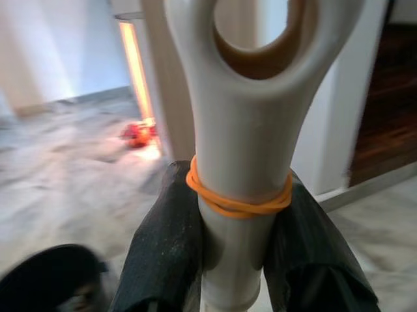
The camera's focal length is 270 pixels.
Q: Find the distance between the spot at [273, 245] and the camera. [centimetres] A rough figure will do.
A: Around 7 cm.
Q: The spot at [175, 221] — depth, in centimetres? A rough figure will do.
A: Estimated at 6 cm.
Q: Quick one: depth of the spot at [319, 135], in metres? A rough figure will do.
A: About 0.89 m from the camera.
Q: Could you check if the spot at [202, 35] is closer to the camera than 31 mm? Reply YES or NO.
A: NO.
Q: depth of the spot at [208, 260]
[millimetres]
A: Maybe 74 mm.
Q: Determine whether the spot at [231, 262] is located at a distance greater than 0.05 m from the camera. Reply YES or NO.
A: YES.
